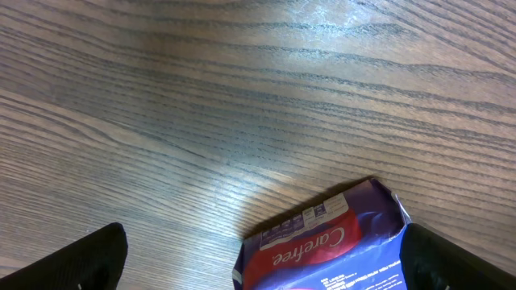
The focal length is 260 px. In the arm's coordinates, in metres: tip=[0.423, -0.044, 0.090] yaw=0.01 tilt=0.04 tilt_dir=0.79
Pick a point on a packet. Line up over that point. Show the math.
Packet: pixel (330, 250)
Spot straight below the gripper: (254, 137)
Error right in the picture ≈ 0.048 m
Error up in the picture ≈ -0.058 m
Picture right, in the arm's axes = (cos(yaw), sin(yaw)) = (cos(0.01), sin(0.01)) = (1.000, 0.010)
Picture up, in the arm's axes = (-sin(yaw), cos(yaw)) = (-0.010, 1.000)
Move = error right · picture right + error up · picture up = 0.048 · (1.000, 0.010) + (-0.058) · (-0.010, 1.000) = (0.049, -0.058) m
New position = tip + move = (0.423, -0.044) + (0.049, -0.058) = (0.472, -0.102) m
Distance to move = √(0.049² + (-0.058)²) = 0.076 m
Lined up already (within 0.02 m)? 0.076 ≥ 0.02, so no
